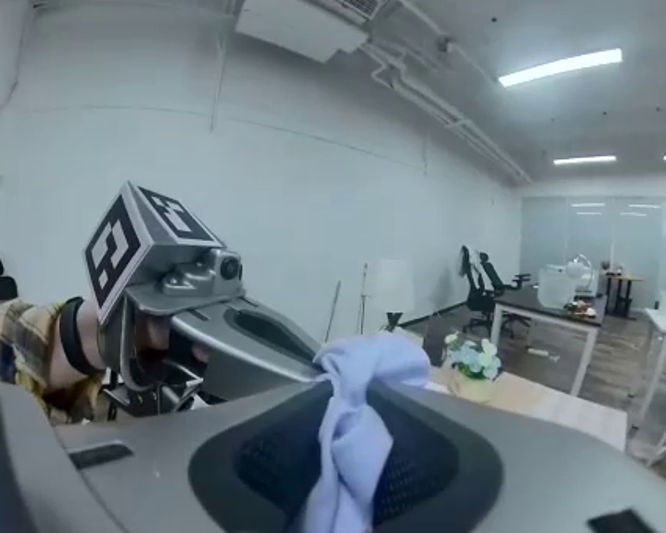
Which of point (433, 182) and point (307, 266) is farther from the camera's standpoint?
point (433, 182)

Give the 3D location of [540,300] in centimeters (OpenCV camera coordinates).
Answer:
(159.4, 28.3, 142.9)

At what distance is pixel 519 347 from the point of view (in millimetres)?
2150

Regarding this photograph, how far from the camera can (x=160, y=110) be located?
1338 mm

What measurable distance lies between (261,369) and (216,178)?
1897 mm

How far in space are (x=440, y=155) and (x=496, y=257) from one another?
2712 mm

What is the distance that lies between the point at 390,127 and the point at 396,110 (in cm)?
29.8

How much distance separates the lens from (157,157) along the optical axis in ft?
4.593

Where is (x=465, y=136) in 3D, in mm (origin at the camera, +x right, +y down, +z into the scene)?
(1826, -1825, 2732)

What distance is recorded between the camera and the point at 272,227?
192.4 cm

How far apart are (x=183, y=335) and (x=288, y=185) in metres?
1.996

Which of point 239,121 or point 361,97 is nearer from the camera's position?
point 239,121

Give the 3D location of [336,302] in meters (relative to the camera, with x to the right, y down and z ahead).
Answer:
(0.036, 0.358, 2.326)

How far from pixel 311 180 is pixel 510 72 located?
212.4 centimetres

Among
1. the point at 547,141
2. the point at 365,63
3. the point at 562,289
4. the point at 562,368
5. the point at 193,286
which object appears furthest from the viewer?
the point at 547,141

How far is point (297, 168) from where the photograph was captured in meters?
1.971

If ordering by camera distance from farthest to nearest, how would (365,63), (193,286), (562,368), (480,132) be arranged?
(480,132) → (365,63) → (562,368) → (193,286)

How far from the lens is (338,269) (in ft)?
7.536

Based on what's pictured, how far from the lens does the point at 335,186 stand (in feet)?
7.165

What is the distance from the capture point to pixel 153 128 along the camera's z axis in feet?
4.417

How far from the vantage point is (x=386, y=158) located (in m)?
2.475

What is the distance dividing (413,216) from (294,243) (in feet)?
5.187

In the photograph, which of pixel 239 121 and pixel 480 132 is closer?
pixel 239 121
